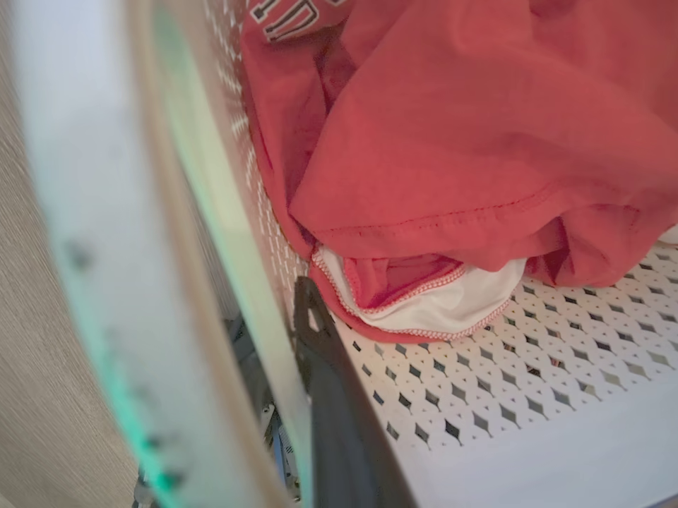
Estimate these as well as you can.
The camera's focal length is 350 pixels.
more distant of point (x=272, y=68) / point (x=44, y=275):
Point (x=44, y=275)
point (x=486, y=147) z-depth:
0.122 meters
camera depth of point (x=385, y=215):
0.133 meters
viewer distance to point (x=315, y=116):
0.135 meters
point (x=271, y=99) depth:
0.121 meters
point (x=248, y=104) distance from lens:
0.123 meters
